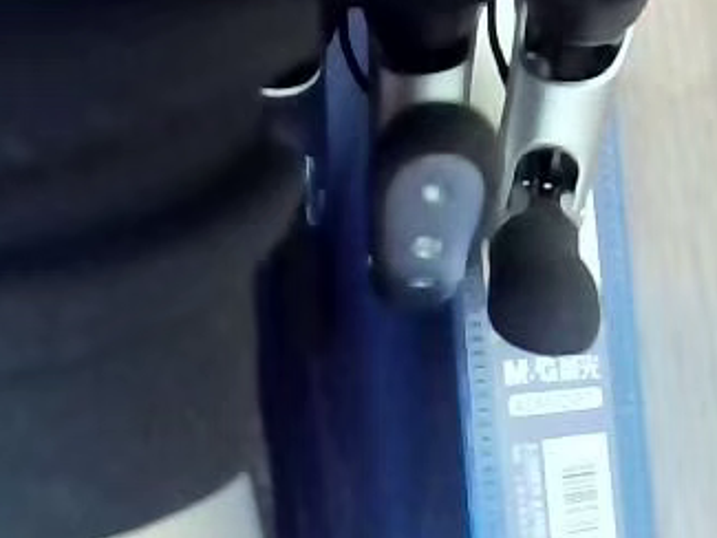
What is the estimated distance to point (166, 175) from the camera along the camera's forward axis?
0.154ft

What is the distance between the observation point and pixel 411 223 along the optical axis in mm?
105

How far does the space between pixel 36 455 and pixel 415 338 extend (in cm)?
8.3

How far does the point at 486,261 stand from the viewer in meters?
0.115

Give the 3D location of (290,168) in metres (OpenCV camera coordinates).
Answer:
(-0.005, -0.007, 0.051)

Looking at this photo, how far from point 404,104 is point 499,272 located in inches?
1.18

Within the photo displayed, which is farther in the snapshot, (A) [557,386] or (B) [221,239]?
(A) [557,386]

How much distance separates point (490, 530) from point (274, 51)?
9.9 cm

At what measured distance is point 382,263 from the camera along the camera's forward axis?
0.106m

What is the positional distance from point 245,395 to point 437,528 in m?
0.079

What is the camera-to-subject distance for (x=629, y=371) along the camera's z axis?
5.21 inches

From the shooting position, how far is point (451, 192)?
0.106 m

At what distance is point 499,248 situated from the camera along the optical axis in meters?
0.112

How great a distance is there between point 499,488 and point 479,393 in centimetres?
1.9

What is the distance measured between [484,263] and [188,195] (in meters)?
0.074

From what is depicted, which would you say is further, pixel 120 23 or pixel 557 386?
pixel 557 386

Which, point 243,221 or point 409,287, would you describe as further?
point 409,287

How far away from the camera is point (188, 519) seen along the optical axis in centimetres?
5.6

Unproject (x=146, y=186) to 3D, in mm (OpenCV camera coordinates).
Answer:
(-14, -5, 46)

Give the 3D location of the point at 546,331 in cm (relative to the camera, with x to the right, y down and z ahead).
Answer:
(3.1, 1.1, 11.2)

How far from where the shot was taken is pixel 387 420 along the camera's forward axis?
0.127m
